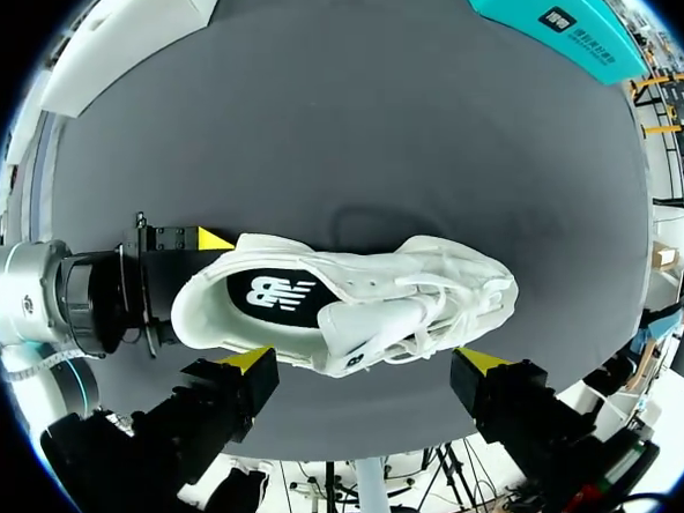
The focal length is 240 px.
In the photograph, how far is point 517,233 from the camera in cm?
23.1

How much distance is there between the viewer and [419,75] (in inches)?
8.01

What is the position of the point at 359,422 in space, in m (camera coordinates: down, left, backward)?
(0.220, -0.019, -0.268)

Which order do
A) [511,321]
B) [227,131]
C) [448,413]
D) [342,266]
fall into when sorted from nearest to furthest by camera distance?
[342,266], [227,131], [511,321], [448,413]

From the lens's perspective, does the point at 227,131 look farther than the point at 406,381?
No

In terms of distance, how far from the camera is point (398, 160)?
220 mm

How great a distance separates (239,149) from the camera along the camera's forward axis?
21.7 centimetres

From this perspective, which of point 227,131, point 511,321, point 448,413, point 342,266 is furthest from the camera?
point 448,413

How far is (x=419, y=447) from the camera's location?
0.922 feet

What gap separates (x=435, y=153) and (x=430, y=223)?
0.074 metres

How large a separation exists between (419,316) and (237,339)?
13.2 centimetres

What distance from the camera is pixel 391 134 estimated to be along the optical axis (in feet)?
0.707

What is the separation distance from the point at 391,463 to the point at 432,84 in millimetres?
1893

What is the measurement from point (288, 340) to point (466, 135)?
0.872ft

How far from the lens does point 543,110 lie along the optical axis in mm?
203

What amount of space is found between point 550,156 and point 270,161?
1.145ft

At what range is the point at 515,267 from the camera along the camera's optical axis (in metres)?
0.237

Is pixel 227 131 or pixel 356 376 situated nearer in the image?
pixel 227 131

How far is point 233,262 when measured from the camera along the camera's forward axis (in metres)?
0.153

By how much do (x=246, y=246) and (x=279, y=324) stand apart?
0.079 m

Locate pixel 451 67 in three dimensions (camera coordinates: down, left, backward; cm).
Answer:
(-22.6, -12.1, -20.0)

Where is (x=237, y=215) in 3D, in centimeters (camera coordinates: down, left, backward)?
(-4.1, 10.6, -22.7)
